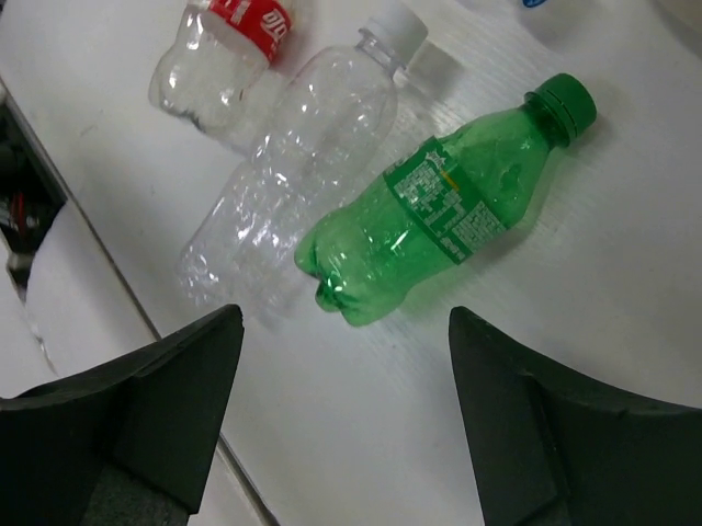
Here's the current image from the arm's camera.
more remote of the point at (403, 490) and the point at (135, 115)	the point at (135, 115)
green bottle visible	yes
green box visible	no
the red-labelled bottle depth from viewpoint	10.9 in
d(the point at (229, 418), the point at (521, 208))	10.1 in
